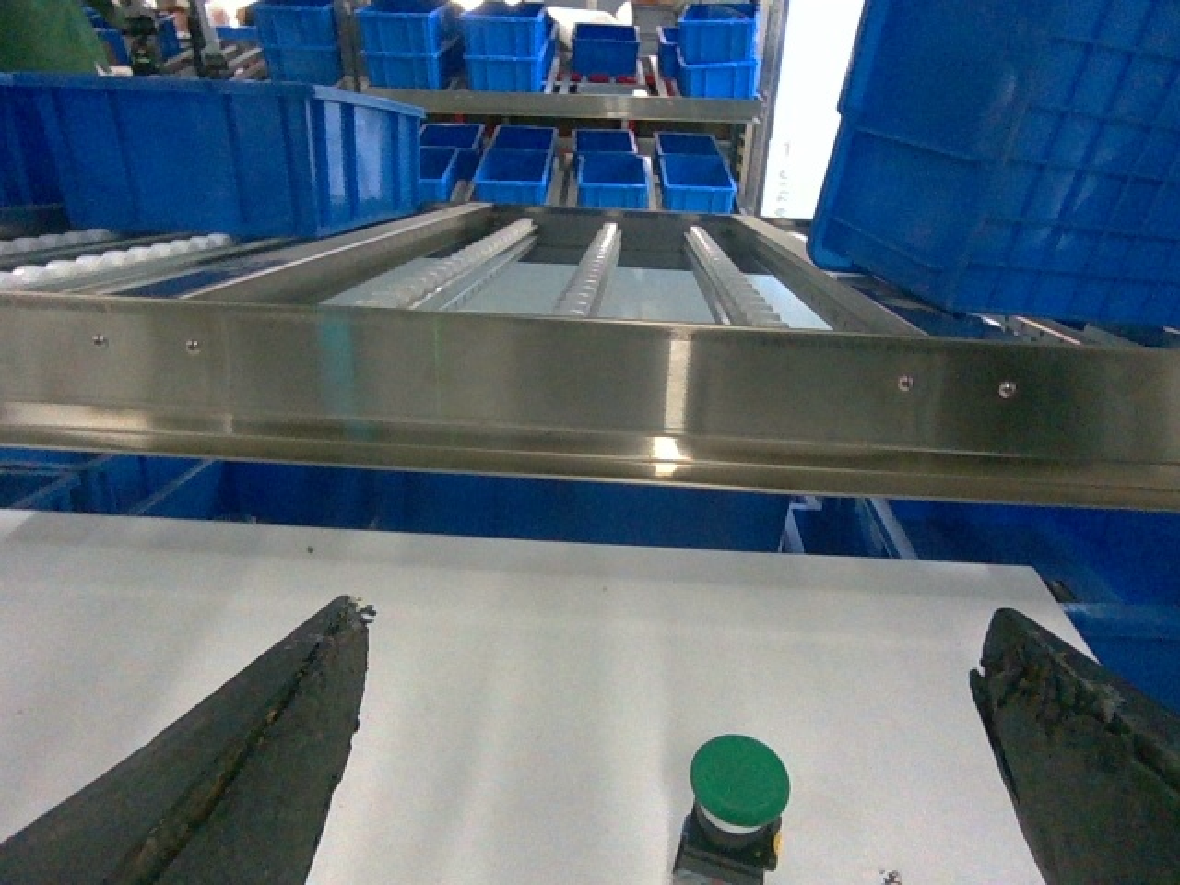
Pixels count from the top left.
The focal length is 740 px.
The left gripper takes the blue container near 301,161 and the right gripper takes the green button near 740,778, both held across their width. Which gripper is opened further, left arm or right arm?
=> Left arm
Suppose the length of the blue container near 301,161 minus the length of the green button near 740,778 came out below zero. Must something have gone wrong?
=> Yes
